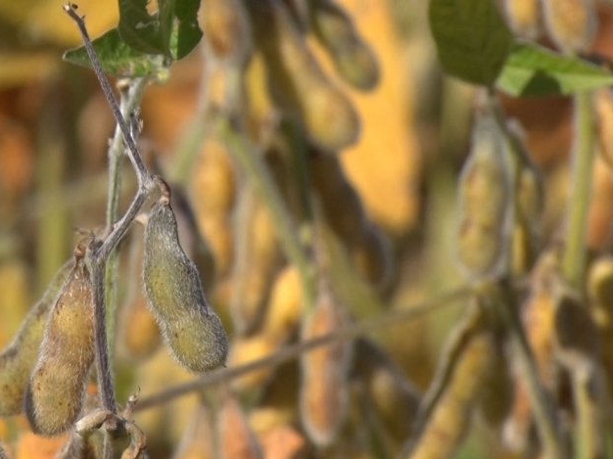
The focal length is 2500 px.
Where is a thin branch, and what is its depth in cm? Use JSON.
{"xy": [302, 347], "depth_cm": 54.9}
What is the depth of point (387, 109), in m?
0.782
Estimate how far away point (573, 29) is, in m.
0.546
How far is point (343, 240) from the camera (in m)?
0.616
